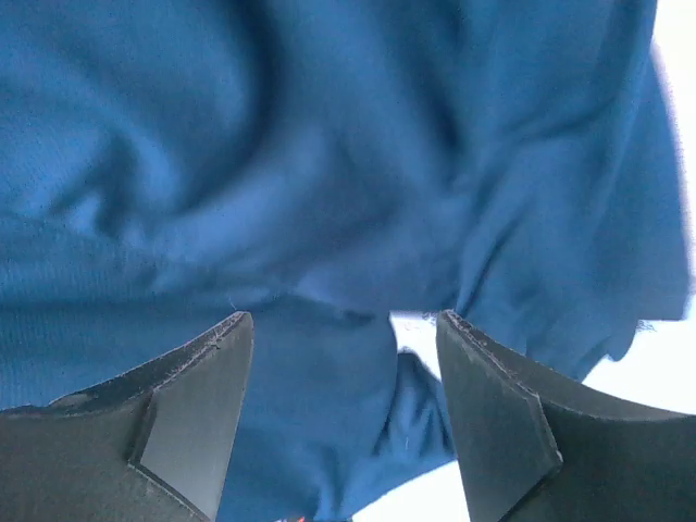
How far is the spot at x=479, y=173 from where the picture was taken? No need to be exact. Roughly 23 cm.
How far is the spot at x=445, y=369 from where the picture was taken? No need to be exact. Roughly 13 cm.
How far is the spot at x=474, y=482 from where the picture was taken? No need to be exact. Roughly 10 cm.
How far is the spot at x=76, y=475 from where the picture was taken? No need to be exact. Roughly 6 cm.
